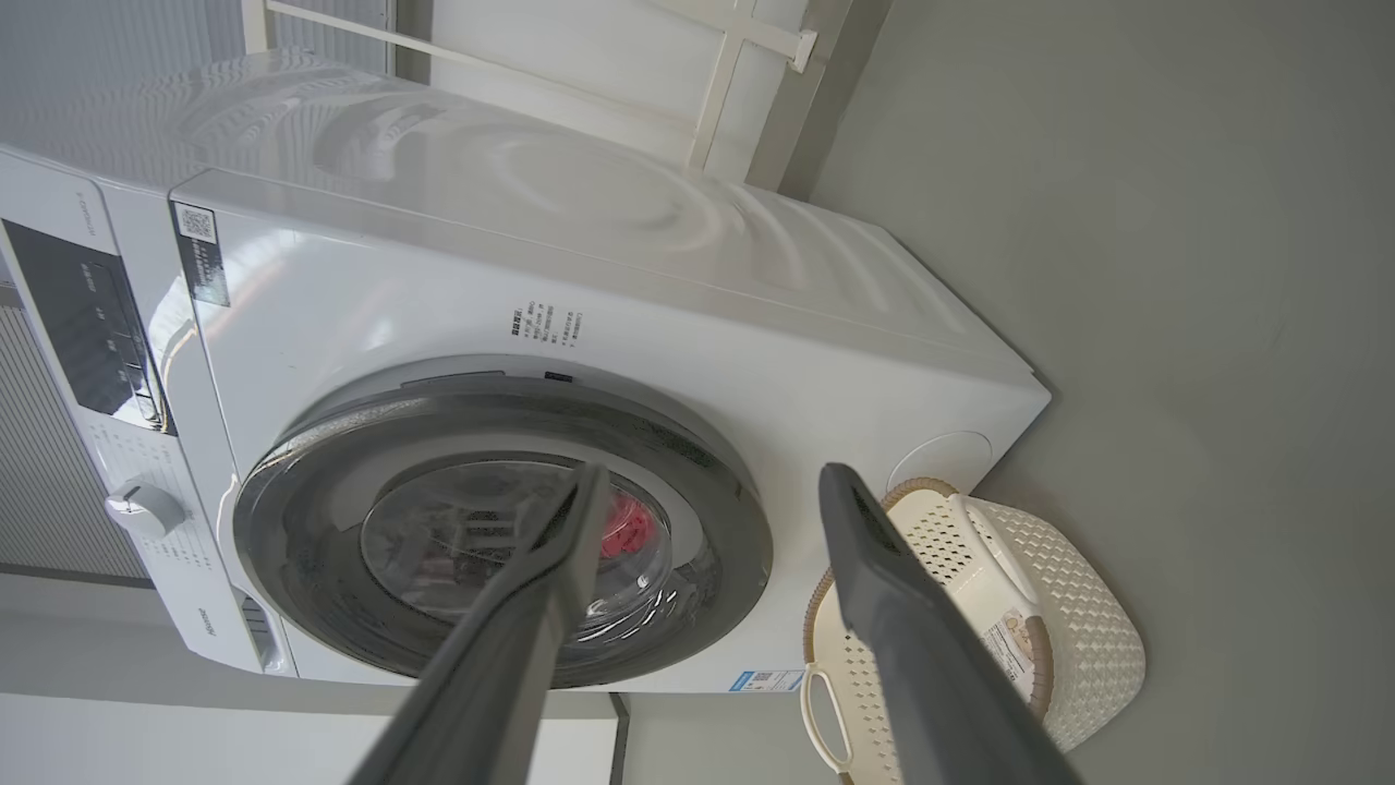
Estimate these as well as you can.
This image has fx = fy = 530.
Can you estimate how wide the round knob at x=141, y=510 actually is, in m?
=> 0.054 m.
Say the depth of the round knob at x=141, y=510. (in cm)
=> 42.7 cm.
